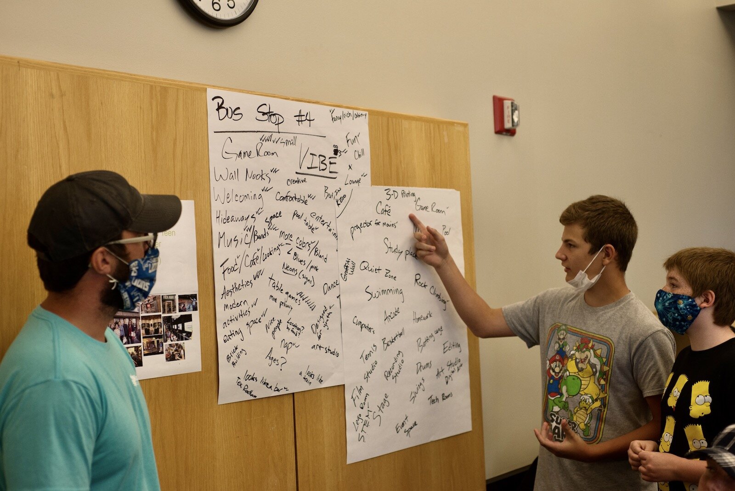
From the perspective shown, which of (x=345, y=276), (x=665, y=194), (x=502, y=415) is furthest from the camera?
(x=665, y=194)

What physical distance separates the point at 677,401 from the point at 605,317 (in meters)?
0.37

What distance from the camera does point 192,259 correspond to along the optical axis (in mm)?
1653

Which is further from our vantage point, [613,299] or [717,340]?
[613,299]

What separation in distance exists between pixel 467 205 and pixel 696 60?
110 inches

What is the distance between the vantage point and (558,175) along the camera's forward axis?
10.0 ft

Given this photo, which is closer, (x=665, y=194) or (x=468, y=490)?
(x=468, y=490)

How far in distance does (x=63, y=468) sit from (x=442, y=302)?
155cm

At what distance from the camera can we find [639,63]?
362cm

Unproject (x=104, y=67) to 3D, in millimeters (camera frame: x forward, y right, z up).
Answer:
(1617, -732, 494)

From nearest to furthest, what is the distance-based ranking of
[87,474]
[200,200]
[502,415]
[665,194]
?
[87,474], [200,200], [502,415], [665,194]

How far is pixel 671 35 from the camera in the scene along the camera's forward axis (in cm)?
389

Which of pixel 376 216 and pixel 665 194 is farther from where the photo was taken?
pixel 665 194

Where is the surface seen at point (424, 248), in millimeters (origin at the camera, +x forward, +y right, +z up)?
(2211, 217, -10)

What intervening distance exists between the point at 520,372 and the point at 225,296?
5.48ft

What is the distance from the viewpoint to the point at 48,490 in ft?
3.22

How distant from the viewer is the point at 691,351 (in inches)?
68.9

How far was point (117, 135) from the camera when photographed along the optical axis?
154 cm

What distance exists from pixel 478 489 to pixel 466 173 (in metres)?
1.30

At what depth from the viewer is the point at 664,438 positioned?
5.68ft

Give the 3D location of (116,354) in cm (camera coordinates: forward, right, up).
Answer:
(128, -55, -24)

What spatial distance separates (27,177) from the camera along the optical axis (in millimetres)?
1404

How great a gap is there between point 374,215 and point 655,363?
1.05 m
